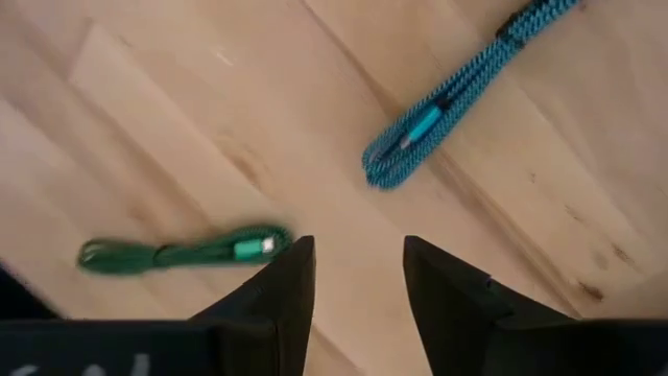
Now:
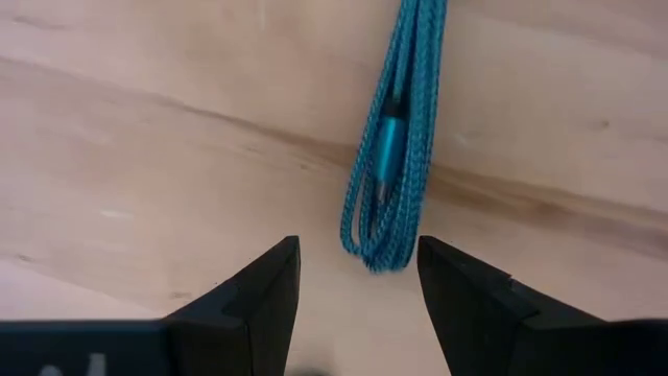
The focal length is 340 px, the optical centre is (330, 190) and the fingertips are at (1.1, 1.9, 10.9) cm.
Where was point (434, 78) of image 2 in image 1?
[473, 100]
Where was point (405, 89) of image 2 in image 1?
[455, 95]
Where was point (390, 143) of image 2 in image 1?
[430, 119]
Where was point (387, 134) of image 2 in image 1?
[429, 113]
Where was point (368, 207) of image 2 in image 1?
[393, 145]
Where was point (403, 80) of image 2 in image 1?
[458, 89]
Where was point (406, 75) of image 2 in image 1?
[461, 88]
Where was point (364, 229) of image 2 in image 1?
[380, 156]
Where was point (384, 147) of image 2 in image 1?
[423, 120]
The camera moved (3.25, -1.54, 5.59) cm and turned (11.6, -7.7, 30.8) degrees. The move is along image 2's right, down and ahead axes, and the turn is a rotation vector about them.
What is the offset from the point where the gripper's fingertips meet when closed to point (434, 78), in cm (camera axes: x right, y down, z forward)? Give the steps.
In image 1: (473, 100)
Lens distortion: small
With the camera's turn undone = (473, 100) rotated by (-11.6, 7.7, -30.8) degrees = (468, 93)
Disparity in x = 468 - 434 = 34 px
Pixels from centre = 468 - 330 = 138 px
Depth = (focal length * move right - pixels from centre * move ahead) / disparity = (340 * 3.25 - 138 * 5.59) / 34 = (1105 - 771.42) / 34 = 333.58 / 34 = 9.8 cm
Right of the camera = (x - centre x) * depth / focal length = (434 - 330) * 9.8 / 340 = 3.0 cm
Down from the camera = (y - centre y) * depth / focal length = (78 - 190) * 9.8 / 340 = -3.2 cm
From the fingertips = (right, down, depth) - fingertips = (3.0, -3.2, 9.8) - (1.1, 1.9, 10.9) = (1.9, -5.1, -1.1) cm
Is that point where the fingertips would close? no
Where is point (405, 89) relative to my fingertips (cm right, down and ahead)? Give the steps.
In image 1: (455, 95)
Lens distortion: small
With the camera's turn undone = (455, 95) rotated by (-11.6, 7.7, -30.8) degrees = (450, 99)
Disparity in x = 450 - 405 = 45 px
Pixels from centre = 450 - 330 = 120 px
Depth = (focal length * move right - pixels from centre * move ahead) / disparity = (340 * 3.25 - 120 * 5.59) / 45 = (1105 - 670.8) / 45 = 434.2 / 45 = 9.6 cm
Right of the camera = (x - centre x) * depth / focal length = (405 - 330) * 9.6 / 340 = 2.1 cm
Down from the camera = (y - centre y) * depth / focal length = (89 - 190) * 9.6 / 340 = -2.9 cm
From the fingertips = (right, down, depth) - fingertips = (2.1, -2.9, 9.6) - (1.1, 1.9, 10.9) = (1.0, -4.8, -1.3) cm
Is that point where the fingertips would close? no
